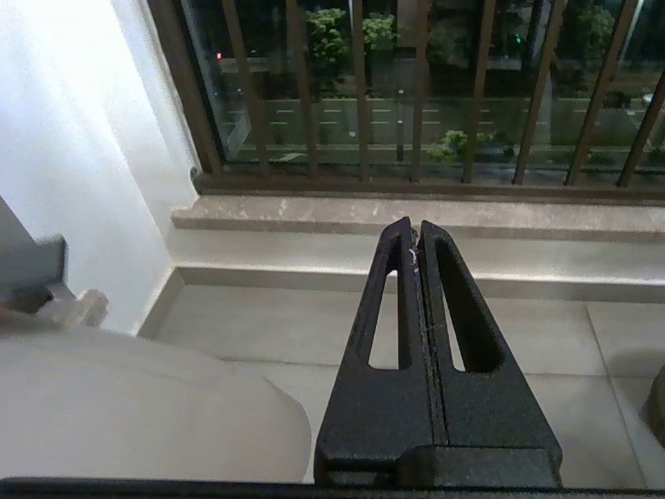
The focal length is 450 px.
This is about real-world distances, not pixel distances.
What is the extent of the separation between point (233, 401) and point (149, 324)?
3.017 feet

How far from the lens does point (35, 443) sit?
33.4 cm

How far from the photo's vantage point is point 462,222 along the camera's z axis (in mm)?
1072

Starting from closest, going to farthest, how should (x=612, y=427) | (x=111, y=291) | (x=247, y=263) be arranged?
(x=612, y=427) → (x=111, y=291) → (x=247, y=263)

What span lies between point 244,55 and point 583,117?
0.76 meters

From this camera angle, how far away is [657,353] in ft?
3.45

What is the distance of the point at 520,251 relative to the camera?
112.9 cm

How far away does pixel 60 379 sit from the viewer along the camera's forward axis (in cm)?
36.0

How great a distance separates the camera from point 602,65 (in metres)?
0.87

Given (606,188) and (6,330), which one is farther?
(606,188)

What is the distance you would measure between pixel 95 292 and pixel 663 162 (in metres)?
1.33

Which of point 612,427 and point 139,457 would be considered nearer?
point 139,457

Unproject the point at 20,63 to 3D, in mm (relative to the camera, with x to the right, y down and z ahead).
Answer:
(-542, -325, 840)

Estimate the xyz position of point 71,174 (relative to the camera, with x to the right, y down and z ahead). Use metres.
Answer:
(-0.524, -0.151, 0.964)

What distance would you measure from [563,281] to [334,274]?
24.39 inches

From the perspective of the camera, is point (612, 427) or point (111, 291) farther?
point (111, 291)

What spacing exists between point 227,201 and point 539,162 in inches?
31.20

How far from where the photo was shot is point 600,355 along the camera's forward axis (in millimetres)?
1068

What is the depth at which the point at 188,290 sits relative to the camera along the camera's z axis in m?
1.36

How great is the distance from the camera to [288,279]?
1306 millimetres

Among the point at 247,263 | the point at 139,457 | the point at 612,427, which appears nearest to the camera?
the point at 139,457

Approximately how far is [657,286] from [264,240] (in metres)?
1.06

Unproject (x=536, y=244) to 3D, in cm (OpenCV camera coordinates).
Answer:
(52.0, -1.4, 110.9)
